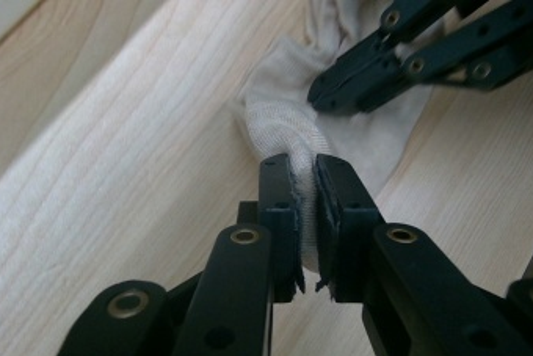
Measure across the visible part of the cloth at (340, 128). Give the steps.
Real size ≈ 8.5 cm
Edges: (259, 64), (391, 169)
Apparent size = √((391 − 259)² + (169 − 64)²) = 169 px
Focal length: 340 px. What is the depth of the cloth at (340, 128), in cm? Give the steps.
Depth = focal length × real size / apparent size = 340 × 8.5 / 169 = 17.1 cm
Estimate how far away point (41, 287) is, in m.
0.143
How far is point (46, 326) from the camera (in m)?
0.141
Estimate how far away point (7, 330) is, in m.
0.139
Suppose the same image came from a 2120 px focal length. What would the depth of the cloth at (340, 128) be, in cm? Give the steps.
Depth = focal length × real size / apparent size = 2120 × 8.5 / 169 = 106.6 cm
